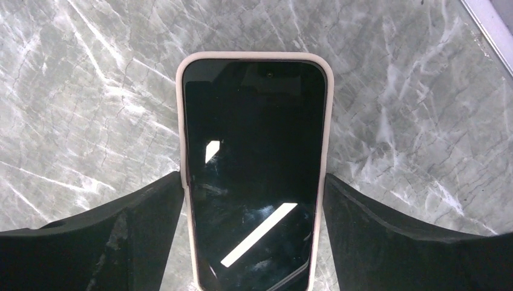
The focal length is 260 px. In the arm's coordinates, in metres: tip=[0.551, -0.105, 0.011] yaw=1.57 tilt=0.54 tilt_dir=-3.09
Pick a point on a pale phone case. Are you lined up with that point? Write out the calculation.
Pale phone case: pixel (179, 120)
Going straight down, the gripper lands at: (251, 177)
Gap right in the image ≈ -0.038 m
Gap up in the image ≈ 0.032 m
Image right, in the arm's axes = (cos(yaw), sin(yaw)) = (cos(1.57), sin(1.57)) = (0.001, 1.000)
Image up, in the arm's axes = (-sin(yaw), cos(yaw)) = (-1.000, 0.001)
Move = gap right × image right + gap up × image up = -0.038 × (0.001, 1.000) + 0.032 × (-1.000, 0.001) = (-0.032, -0.038) m
Target = tip + move = (0.551, -0.105) + (-0.032, -0.038) = (0.519, -0.143) m
Length of the move = √((-0.032)² + (-0.038)²) = 0.050 m
Lined up (within 0.02 m)? 0.050 ≥ 0.02, so no
